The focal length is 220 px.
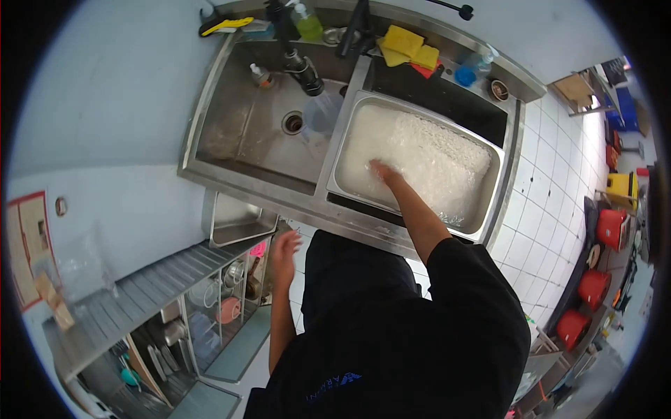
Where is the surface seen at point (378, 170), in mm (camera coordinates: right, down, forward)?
(139, -140, 666)

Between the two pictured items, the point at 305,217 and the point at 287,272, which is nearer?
the point at 287,272

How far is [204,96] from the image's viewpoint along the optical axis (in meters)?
0.624

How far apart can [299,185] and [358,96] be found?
448 mm

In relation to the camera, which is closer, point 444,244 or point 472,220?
point 444,244

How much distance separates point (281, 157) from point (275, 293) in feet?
2.622

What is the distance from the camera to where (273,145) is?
1.101m

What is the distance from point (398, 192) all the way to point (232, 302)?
4.090 feet

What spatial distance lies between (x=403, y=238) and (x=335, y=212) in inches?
8.82

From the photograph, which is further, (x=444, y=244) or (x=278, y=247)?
(x=278, y=247)

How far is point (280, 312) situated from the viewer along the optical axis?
470 millimetres

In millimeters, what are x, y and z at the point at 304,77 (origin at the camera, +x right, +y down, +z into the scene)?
(-65, -285, 380)

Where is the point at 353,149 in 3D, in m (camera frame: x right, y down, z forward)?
(0.060, -0.210, 0.670)

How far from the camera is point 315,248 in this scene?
34.11 inches

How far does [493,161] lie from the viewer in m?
0.561

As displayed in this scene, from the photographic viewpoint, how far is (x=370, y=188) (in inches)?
26.38

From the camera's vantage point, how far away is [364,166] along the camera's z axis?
67.3 centimetres

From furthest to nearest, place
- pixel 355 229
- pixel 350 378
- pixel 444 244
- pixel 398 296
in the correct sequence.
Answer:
pixel 355 229, pixel 398 296, pixel 444 244, pixel 350 378

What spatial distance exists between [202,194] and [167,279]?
1.456ft

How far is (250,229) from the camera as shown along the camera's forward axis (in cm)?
127.9

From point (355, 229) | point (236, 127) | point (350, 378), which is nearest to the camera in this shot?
point (350, 378)

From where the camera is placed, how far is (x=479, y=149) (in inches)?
22.46

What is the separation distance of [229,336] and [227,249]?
630mm
